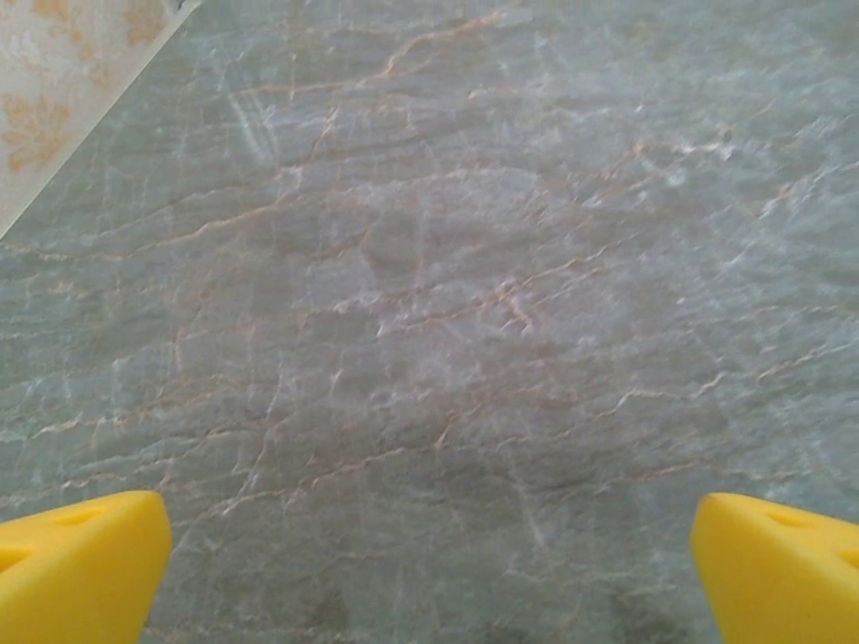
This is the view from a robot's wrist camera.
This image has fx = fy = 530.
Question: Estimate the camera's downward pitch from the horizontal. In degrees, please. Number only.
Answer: 55

